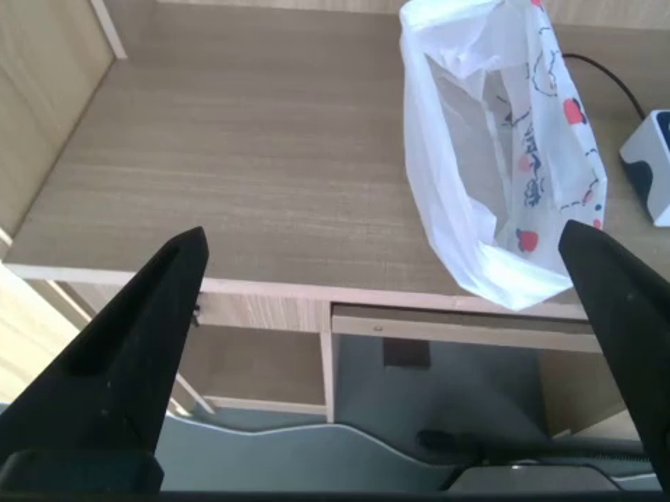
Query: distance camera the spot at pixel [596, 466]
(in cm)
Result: 99.3
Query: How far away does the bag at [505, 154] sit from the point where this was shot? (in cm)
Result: 52.8
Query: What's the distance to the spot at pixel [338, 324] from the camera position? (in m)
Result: 0.538
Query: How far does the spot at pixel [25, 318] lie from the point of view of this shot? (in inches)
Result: 22.8
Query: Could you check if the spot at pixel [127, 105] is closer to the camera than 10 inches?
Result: no
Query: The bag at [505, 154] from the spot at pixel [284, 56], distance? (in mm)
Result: 322
